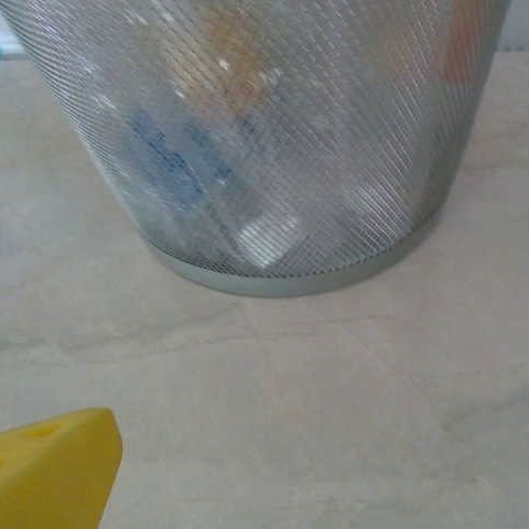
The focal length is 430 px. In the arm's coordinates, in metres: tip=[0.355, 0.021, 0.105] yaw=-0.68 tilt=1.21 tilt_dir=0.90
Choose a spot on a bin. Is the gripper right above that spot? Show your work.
Bin: pixel (278, 140)
Spot straight below the gripper: below the image
Offset right in the image ~ -0.019 m
Offset up in the image ~ 0.105 m
Image right, in the arm's axes = (cos(yaw), sin(yaw)) = (cos(-0.68), sin(-0.68)) = (0.778, -0.629)
Image up, in the arm's axes = (-sin(yaw), cos(yaw)) = (0.629, 0.778)
Move = offset right * image right + offset up * image up = -0.019 * (0.778, -0.629) + 0.105 * (0.629, 0.778) = (0.051, 0.094) m
New position = tip + move = (0.355, 0.021) + (0.051, 0.094) = (0.406, 0.115) m
Length of the move = sqrt(0.051**2 + 0.094**2) = 0.107 m
Lined up (within 0.02 m)? 0.107 >= 0.02, so no
